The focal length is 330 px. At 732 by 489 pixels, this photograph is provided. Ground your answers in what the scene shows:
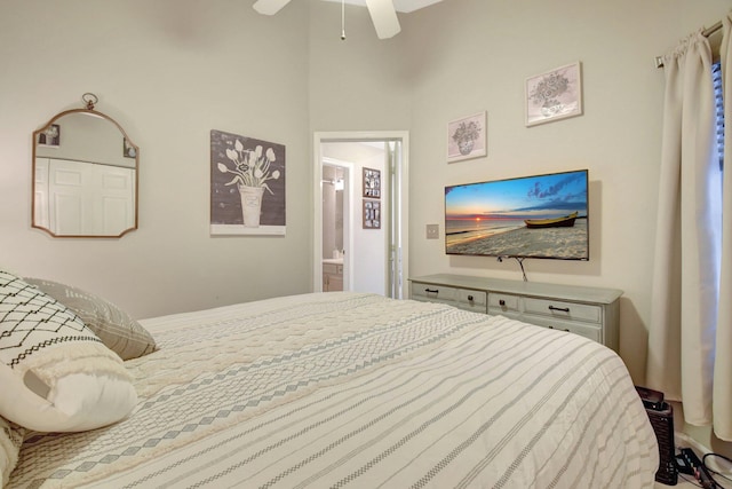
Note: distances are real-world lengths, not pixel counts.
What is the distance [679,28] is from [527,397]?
235 centimetres

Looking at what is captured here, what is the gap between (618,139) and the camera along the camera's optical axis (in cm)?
207

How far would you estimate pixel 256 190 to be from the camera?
2.82 meters

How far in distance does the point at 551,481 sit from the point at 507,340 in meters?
0.56

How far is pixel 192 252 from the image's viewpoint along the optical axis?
247 centimetres

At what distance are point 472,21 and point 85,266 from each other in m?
3.38

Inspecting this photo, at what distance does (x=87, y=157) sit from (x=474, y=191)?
266 centimetres

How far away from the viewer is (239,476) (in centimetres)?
48

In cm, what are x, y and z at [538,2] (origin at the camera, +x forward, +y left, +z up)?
(242, -126, 177)

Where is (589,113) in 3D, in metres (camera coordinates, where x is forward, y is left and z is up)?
(2.18, -1.47, 0.86)

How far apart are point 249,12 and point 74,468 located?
10.7 feet

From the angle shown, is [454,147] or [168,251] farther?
[454,147]

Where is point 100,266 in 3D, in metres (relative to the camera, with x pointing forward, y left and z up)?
(2.05, 1.65, -0.14)

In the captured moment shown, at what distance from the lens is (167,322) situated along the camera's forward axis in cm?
138

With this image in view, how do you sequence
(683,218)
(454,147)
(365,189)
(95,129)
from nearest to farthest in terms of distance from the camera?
(683,218) → (95,129) → (454,147) → (365,189)

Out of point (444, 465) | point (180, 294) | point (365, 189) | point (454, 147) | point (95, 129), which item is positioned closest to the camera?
point (444, 465)

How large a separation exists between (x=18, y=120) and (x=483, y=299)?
2.91m

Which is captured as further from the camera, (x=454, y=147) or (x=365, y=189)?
(x=365, y=189)

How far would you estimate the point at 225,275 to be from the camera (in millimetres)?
2662

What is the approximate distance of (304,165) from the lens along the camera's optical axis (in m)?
3.19

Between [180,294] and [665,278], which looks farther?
[180,294]

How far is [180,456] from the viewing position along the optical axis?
530 mm

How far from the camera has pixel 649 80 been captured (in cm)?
195
